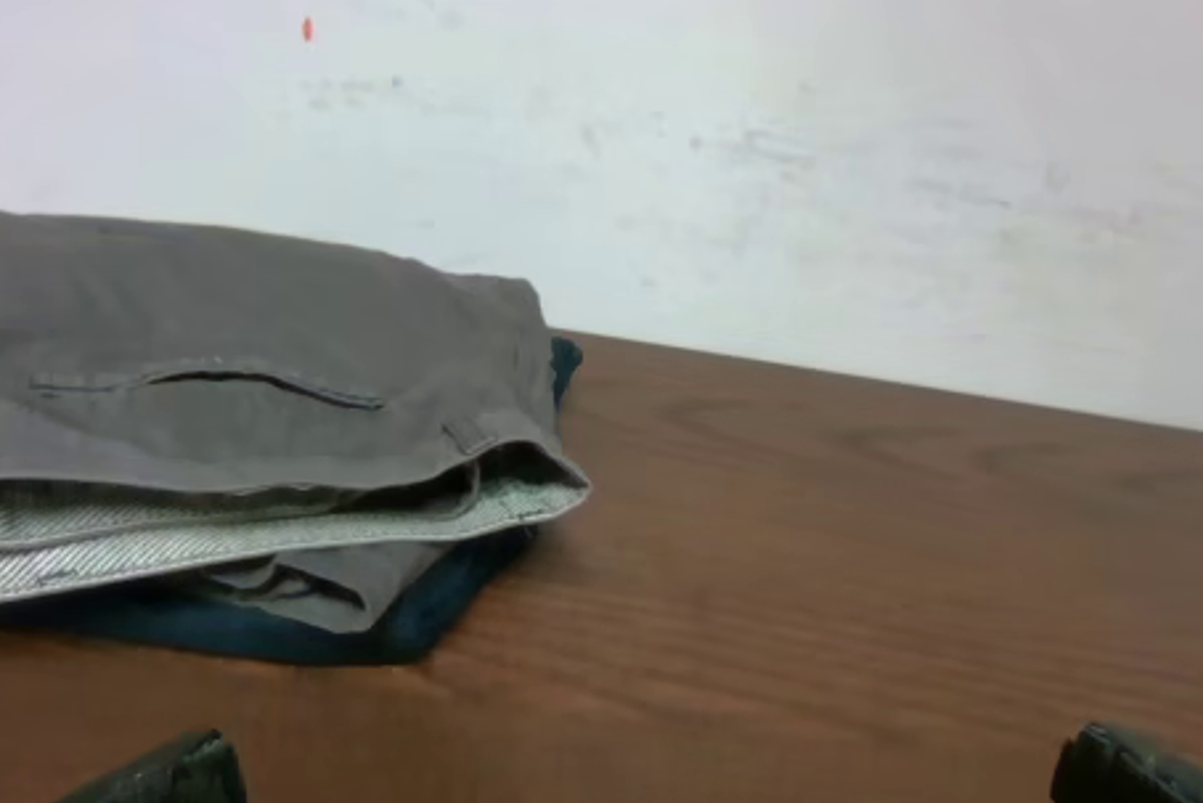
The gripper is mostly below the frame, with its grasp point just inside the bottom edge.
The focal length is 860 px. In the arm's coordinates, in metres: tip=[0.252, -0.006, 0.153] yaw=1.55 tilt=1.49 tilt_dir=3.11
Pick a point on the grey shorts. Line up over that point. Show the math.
Grey shorts: at (165, 398)
Spot straight below the gripper: below the picture
Error right in the picture ≈ -0.165 m
Error up in the picture ≈ 0.217 m
Picture right, in the arm's axes = (cos(yaw), sin(yaw)) = (cos(1.55), sin(1.55)) = (0.021, 1.000)
Picture up, in the arm's axes = (-sin(yaw), cos(yaw)) = (-1.000, 0.021)
Move = error right · picture right + error up · picture up = -0.165 · (0.021, 1.000) + 0.217 · (-1.000, 0.021) = (-0.220, -0.160) m
New position = tip + move = (0.252, -0.006) + (-0.220, -0.160) = (0.032, -0.166) m
Distance to move = √((-0.220)² + (-0.160)²) = 0.272 m
Lined up to begin with (within 0.02 m)? 0.272 ≥ 0.02, so no
